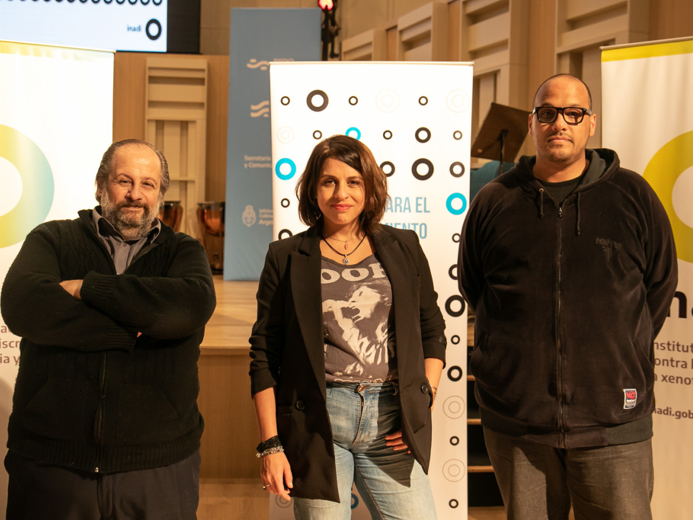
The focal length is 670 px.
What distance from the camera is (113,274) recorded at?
158 centimetres

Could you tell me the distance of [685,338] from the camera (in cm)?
224

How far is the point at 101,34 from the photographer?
6251 mm

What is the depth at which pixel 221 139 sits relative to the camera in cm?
680

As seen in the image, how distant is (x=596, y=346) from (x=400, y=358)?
1.55 feet

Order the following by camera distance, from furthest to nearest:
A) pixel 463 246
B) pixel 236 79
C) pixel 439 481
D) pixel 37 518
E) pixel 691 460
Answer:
pixel 236 79 > pixel 439 481 > pixel 691 460 > pixel 463 246 > pixel 37 518

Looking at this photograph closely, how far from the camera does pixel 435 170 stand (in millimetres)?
2614

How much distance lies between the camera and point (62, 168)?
7.94 feet

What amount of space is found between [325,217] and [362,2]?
572 cm

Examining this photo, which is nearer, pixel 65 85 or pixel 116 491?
pixel 116 491

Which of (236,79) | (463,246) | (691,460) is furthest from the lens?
(236,79)

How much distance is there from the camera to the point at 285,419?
1.55 m

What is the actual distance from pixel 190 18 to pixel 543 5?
11.0 feet

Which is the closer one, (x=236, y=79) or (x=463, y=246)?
(x=463, y=246)

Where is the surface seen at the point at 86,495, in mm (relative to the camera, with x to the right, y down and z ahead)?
(-577, 524, 1505)

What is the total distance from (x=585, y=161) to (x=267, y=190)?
14.9ft

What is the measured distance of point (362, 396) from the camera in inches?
60.2

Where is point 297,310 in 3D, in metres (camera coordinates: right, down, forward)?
(-0.11, 0.11, 1.53)

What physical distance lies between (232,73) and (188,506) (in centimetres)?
501

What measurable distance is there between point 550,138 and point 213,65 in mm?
5521

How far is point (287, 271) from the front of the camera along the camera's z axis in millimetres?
1603

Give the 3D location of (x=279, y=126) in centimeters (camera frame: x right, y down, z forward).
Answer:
(-26, -52, 264)

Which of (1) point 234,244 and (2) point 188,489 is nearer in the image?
(2) point 188,489
